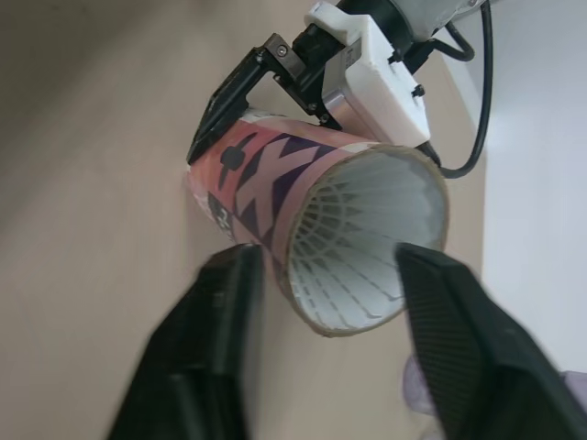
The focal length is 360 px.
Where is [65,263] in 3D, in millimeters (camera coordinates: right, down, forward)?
(-112, 21, 175)

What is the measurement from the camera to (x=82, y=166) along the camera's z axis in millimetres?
186

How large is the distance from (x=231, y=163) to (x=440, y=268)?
110mm

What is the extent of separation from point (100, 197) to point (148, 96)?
0.232ft

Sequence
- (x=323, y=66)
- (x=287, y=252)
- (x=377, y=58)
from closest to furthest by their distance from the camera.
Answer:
(x=287, y=252) < (x=377, y=58) < (x=323, y=66)

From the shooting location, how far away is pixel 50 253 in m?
0.17

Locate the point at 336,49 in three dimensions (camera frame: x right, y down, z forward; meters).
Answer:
(0.021, -0.087, 0.181)

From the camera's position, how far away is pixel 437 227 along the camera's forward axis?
5.10 inches

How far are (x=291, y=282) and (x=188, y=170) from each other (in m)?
0.14

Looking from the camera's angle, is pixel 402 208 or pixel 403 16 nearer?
pixel 402 208

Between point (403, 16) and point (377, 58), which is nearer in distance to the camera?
point (377, 58)

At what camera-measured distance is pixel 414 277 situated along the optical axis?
0.304 ft

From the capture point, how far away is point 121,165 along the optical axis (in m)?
0.20

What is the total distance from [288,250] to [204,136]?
0.12 m

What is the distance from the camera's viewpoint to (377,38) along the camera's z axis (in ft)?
0.51

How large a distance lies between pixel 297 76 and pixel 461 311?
6.06 inches

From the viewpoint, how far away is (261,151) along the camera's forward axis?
0.471 ft

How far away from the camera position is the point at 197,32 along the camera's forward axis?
25.1cm

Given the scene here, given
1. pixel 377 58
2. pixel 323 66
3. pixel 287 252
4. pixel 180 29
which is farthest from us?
pixel 180 29

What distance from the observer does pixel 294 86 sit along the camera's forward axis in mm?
188

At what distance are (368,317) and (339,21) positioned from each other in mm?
143

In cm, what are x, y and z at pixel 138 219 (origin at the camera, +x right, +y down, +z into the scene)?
(-8.9, -0.1, 20.4)

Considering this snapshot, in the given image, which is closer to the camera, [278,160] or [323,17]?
[278,160]
